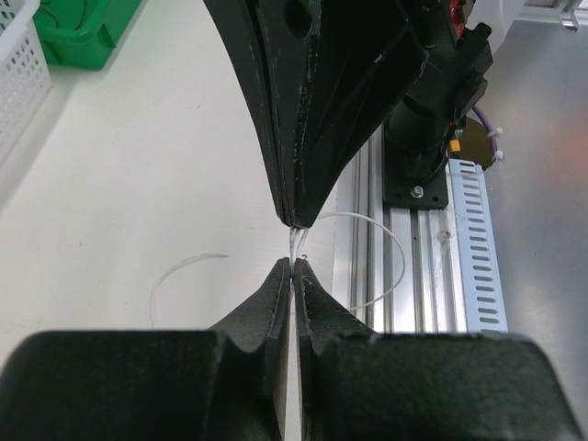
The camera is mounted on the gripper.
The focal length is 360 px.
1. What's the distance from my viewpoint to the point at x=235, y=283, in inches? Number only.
13.7
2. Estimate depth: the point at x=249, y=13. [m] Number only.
0.103
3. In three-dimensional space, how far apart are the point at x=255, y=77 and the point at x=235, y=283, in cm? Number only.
25.9
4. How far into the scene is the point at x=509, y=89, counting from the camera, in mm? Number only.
481
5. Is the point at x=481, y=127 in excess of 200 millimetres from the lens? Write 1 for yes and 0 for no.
1
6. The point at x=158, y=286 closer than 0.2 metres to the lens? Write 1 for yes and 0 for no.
0
